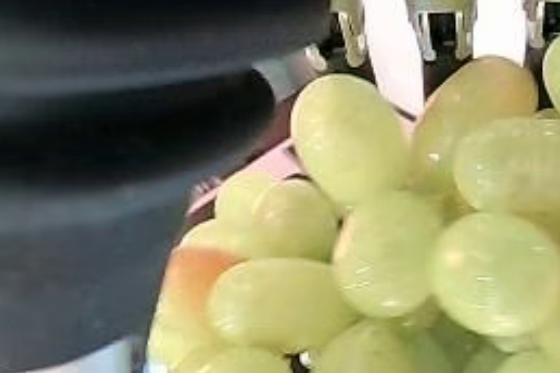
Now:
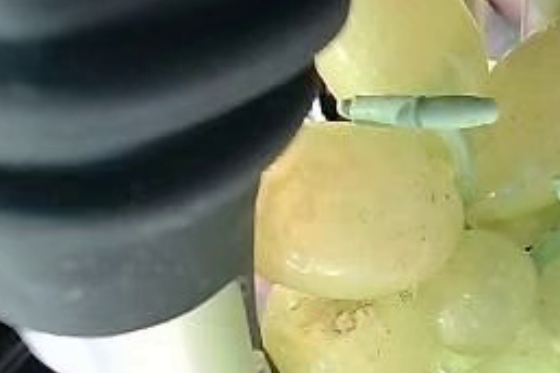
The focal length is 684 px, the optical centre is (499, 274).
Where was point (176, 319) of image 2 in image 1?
on the gripper
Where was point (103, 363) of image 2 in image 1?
on the gripper
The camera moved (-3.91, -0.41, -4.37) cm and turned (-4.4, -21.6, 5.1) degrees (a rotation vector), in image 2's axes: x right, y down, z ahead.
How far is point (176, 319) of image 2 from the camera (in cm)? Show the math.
Match in image 1: it moves with the camera, so can't triangulate
Depth by eye ≈ 7.2 cm
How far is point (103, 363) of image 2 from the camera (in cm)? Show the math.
Match in image 1: it moves with the camera, so can't triangulate
Depth by eye ≈ 7.1 cm
